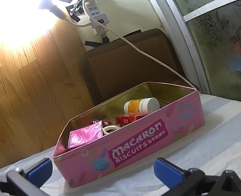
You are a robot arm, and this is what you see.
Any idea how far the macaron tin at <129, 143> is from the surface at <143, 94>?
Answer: 31.5 cm
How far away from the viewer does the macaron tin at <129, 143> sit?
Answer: 26.0 cm
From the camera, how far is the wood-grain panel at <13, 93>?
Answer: 51.8 cm
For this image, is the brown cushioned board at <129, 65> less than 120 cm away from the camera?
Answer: yes
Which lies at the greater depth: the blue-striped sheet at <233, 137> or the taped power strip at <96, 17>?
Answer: the taped power strip
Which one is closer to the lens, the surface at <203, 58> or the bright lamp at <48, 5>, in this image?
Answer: the bright lamp at <48, 5>
